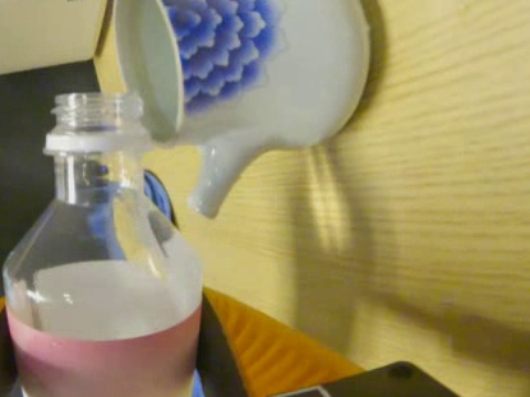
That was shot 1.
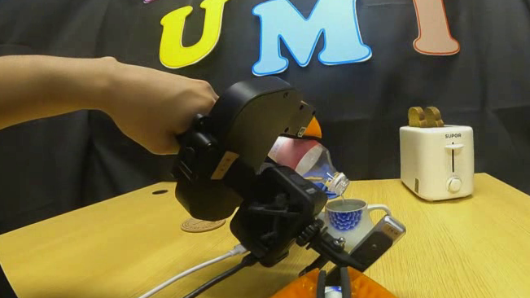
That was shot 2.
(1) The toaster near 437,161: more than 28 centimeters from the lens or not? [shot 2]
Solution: Yep
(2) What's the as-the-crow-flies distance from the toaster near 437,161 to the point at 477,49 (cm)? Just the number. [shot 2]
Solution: 48.5
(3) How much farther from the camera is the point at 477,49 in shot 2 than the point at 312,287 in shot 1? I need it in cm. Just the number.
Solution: 29.6
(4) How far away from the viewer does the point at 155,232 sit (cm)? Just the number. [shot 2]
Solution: 45.2
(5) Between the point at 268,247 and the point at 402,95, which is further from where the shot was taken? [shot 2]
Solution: point at 402,95
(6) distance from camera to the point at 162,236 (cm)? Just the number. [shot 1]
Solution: 11.6
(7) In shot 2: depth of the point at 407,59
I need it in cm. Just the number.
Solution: 59.8
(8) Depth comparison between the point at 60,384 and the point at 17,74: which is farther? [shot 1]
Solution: point at 17,74
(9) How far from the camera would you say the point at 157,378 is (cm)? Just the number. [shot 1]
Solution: 11.2
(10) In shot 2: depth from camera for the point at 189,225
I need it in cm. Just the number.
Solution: 47.6
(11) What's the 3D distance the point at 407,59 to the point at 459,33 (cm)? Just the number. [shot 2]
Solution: 21.2
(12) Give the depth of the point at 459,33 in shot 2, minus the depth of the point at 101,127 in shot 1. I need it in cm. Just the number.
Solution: 43.2
